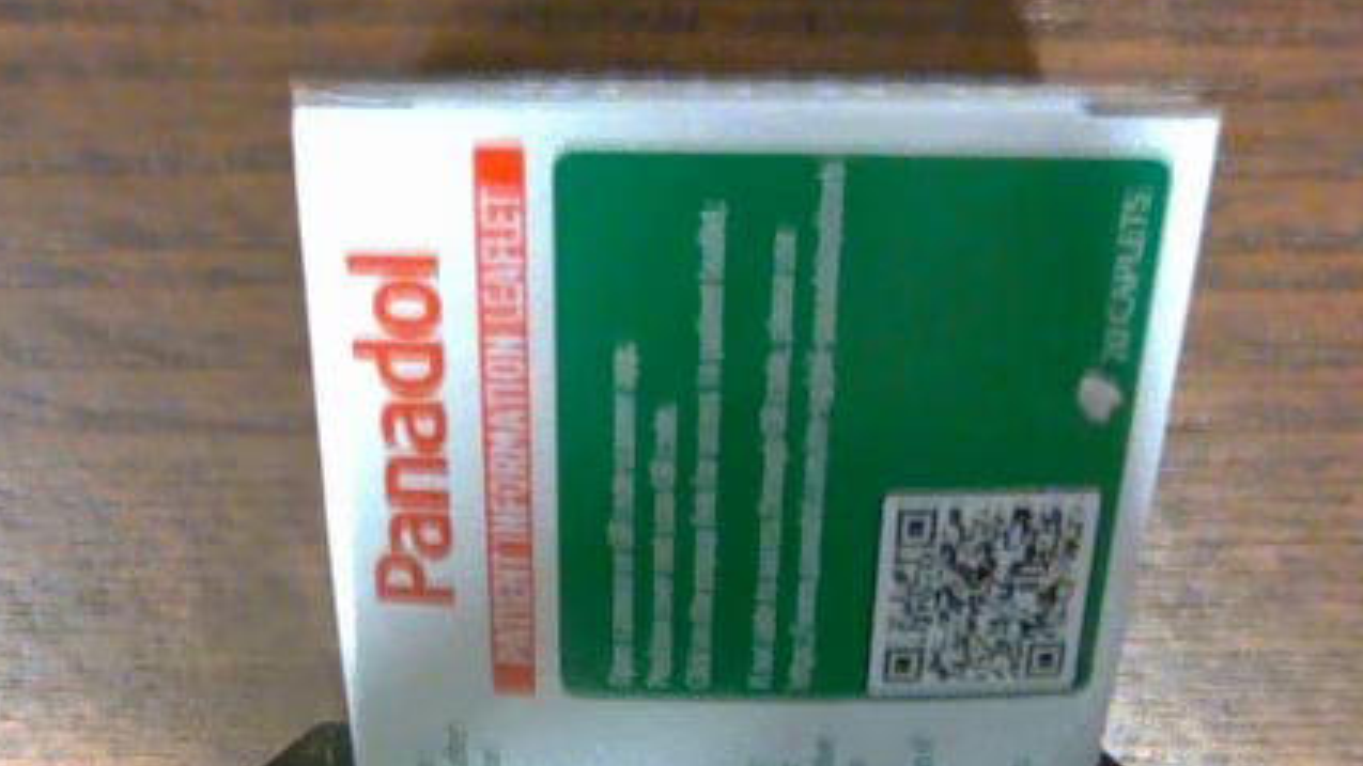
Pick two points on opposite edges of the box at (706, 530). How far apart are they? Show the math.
Actual size: about 4.9 cm
Opposite edges: (328, 530), (1140, 530)
Apparent size = 1140 - 328 = 812 px
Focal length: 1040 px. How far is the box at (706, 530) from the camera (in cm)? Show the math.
Distance = focal length * actual size / apparent size = 1040 * 4.9 / 812 = 6.3 cm
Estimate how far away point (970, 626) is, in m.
0.06
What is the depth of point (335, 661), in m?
0.10
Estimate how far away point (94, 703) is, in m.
0.10
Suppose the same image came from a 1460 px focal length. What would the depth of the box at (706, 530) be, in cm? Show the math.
Distance = focal length * actual size / apparent size = 1460 * 4.9 / 812 = 8.8 cm
